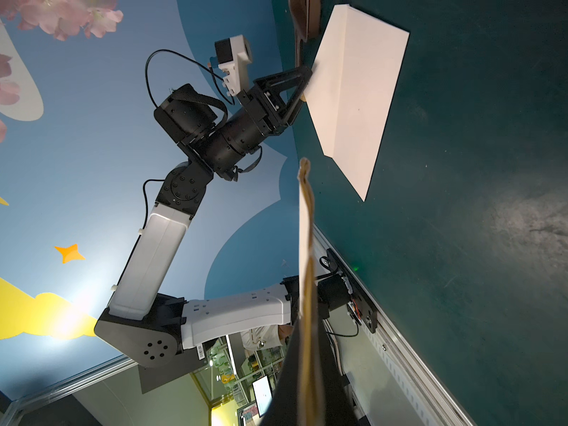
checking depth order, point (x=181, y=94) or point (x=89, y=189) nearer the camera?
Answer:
point (x=181, y=94)
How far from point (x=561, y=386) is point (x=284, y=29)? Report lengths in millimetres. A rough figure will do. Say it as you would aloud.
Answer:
six hundred thirty-two millimetres
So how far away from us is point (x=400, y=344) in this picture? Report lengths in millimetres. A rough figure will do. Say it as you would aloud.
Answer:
three hundred eighty-seven millimetres
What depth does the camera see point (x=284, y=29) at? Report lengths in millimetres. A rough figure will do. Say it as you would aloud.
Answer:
five hundred five millimetres
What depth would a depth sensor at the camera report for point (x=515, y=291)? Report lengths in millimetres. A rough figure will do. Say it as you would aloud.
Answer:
one hundred seventy-eight millimetres
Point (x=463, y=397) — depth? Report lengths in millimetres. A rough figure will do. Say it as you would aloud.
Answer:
two hundred seventy-seven millimetres
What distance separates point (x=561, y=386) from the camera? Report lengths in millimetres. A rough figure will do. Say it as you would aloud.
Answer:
one hundred sixty-seven millimetres
